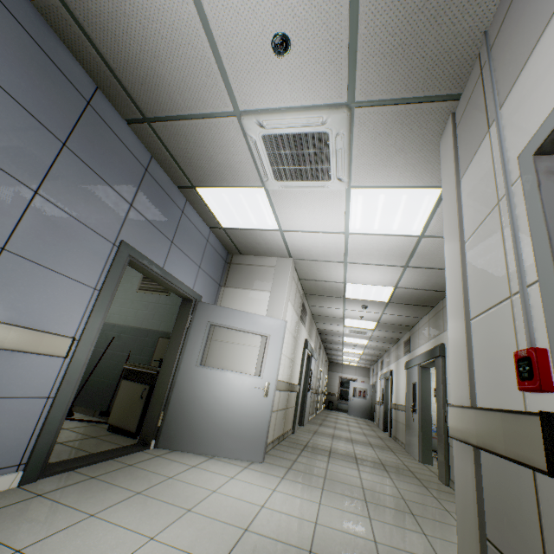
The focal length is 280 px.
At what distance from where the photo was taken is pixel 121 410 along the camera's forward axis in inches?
161

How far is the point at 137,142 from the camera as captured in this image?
3.03 m

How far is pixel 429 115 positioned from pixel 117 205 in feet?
9.83

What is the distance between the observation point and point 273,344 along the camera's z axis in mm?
4379

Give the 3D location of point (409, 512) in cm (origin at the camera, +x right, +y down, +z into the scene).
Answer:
(150, 266, 312)

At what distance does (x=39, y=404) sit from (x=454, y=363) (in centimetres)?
313

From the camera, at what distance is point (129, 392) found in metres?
4.17

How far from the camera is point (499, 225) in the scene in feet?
4.48

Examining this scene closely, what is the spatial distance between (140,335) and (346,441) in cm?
587

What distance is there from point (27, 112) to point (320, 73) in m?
2.18

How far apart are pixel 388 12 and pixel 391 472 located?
610 centimetres

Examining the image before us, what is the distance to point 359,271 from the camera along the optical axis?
5.21 metres

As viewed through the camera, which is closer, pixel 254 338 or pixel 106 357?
pixel 254 338

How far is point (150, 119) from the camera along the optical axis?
279 cm

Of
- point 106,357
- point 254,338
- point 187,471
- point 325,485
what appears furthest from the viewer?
point 106,357

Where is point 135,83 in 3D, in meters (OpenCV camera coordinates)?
(-1.24, -1.70, 2.44)

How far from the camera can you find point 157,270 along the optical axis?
3465 millimetres

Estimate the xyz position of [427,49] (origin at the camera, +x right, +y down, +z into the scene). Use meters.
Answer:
(1.00, -1.51, 1.84)

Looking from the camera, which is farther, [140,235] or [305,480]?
[305,480]

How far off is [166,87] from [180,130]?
439mm

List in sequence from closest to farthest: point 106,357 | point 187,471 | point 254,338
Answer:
point 187,471 → point 254,338 → point 106,357

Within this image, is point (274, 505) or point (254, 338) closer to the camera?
point (274, 505)

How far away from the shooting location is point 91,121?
2.50 meters
